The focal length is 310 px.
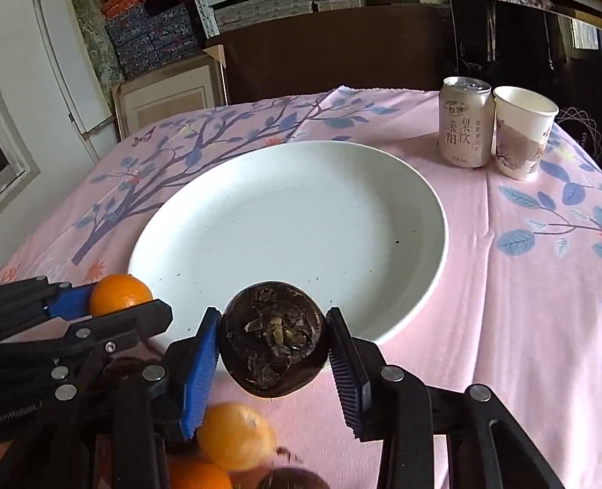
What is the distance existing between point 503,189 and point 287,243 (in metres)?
0.222

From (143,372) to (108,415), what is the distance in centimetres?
1.7

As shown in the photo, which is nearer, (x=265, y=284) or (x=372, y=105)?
(x=265, y=284)

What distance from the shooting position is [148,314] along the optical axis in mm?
131

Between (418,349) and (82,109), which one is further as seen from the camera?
(82,109)

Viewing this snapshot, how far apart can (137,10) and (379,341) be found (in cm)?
162.6

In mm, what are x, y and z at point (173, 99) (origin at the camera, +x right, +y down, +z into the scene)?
(-535, -626, 1121)

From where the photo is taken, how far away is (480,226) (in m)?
0.231

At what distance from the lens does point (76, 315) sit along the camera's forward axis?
5.43 inches

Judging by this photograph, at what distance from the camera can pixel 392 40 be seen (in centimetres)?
82.9

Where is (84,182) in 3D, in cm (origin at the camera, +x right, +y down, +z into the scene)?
(-40.9, -11.8, 46.5)

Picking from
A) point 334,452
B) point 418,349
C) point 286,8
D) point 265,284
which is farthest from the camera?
point 286,8

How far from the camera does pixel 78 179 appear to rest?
114.4 cm

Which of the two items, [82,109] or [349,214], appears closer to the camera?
[349,214]

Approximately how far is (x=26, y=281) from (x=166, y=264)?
13.0 cm

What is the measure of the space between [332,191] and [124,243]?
0.781 ft

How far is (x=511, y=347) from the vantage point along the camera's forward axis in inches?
6.02

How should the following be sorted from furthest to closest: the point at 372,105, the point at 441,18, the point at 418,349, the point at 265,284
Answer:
the point at 441,18 → the point at 372,105 → the point at 418,349 → the point at 265,284

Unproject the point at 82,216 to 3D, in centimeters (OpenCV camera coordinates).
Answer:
(-33.4, -4.2, 38.1)

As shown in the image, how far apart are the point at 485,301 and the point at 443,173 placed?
0.161 meters

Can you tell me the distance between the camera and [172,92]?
110.5 centimetres

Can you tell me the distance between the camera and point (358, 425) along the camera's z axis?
70 millimetres

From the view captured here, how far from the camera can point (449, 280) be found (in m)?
0.203
